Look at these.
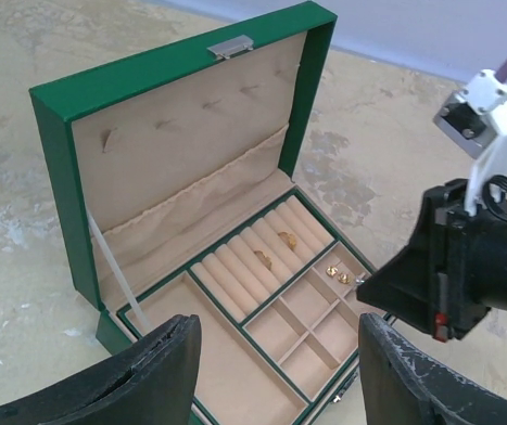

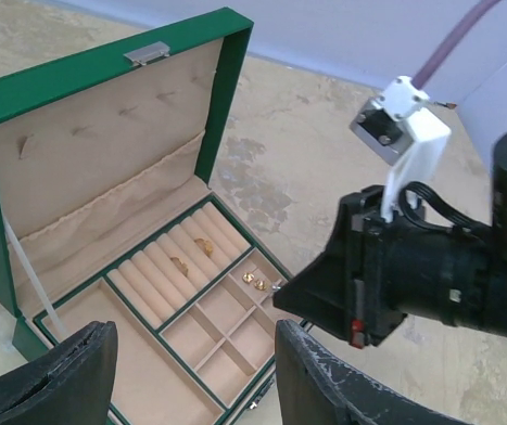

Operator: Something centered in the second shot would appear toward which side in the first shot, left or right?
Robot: right
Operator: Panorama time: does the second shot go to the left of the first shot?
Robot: no
